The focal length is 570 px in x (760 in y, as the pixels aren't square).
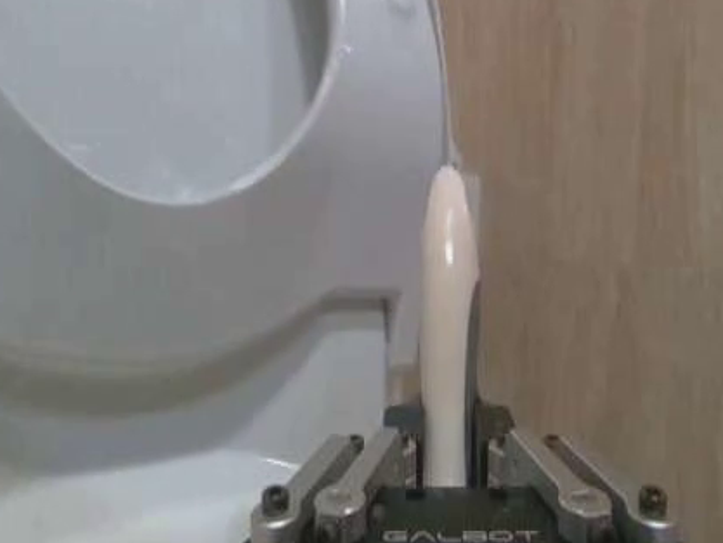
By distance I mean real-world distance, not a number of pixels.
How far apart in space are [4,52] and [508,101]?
0.562 metres

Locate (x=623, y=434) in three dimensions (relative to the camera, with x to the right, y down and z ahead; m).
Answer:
(0.285, 0.133, 0.591)

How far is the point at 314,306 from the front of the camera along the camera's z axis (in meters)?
0.364

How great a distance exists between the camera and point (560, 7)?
664 millimetres

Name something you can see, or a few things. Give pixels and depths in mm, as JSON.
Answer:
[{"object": "toilet brush", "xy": [446, 325], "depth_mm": 187}]

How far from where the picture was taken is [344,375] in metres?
0.381

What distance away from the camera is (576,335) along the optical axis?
0.640 m

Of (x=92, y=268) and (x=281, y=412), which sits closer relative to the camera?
(x=92, y=268)

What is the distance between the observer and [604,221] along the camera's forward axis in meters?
0.614

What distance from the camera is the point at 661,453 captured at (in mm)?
559

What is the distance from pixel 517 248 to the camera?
0.710 metres

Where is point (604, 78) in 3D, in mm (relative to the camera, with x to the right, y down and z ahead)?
(279, -167, 616)

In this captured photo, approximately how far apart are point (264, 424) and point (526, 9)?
0.550 metres

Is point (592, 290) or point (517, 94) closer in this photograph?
point (592, 290)

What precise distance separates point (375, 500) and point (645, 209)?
1.769 feet

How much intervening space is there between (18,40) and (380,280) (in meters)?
0.232

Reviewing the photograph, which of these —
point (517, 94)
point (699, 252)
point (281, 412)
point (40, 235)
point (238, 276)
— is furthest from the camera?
point (517, 94)

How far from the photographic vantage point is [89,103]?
0.351 m
